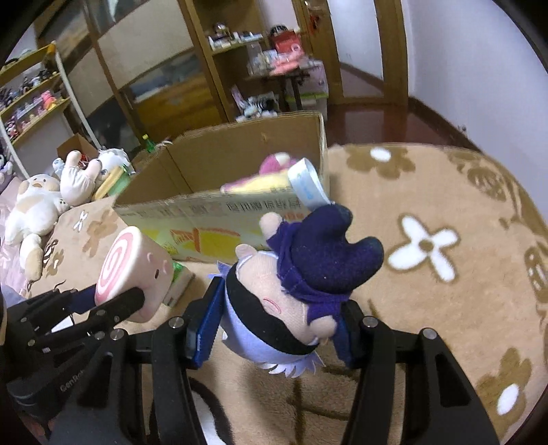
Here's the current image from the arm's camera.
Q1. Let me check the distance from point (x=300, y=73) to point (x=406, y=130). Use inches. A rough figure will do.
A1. 35 in

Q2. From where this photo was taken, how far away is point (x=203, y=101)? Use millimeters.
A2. 1124 mm

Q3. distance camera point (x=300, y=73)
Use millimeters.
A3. 864 mm

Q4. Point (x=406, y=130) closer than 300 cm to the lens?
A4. yes

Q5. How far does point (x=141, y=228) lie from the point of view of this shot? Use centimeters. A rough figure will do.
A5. 22 cm

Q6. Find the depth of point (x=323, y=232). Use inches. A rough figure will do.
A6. 3 in

